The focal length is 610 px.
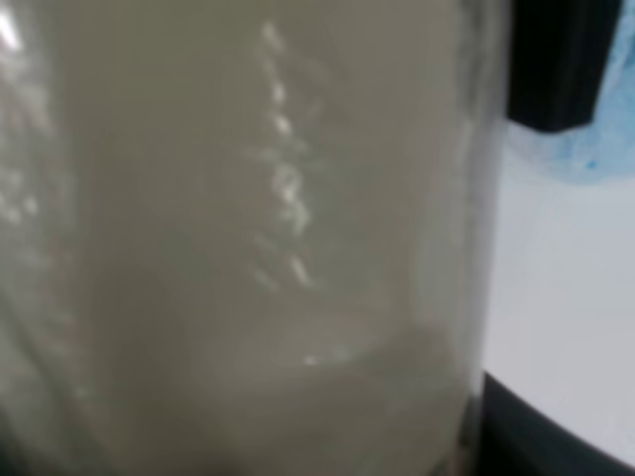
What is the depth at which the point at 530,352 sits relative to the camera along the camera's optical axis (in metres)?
0.384

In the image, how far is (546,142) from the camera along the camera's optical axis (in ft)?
1.099

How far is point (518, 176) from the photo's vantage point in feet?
1.284

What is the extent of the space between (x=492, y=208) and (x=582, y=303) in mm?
85

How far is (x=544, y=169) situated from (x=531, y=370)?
0.421 feet

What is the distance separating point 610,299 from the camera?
0.393 m

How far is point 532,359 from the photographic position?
15.12 inches

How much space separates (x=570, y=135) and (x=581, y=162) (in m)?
0.026

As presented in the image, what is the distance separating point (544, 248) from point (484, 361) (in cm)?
8.2

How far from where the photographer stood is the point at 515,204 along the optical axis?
390 mm

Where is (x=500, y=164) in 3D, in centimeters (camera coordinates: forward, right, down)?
(38.2, 11.1, -5.4)

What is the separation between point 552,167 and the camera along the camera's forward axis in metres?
0.363

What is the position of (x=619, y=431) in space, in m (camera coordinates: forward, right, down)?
(0.386, 0.186, 0.114)

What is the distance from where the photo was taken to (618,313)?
0.393 m

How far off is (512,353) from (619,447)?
9.0 cm

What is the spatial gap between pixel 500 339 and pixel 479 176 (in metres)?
0.103

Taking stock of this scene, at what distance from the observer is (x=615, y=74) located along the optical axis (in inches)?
11.91

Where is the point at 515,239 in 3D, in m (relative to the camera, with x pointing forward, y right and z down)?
(0.389, 0.122, -0.007)
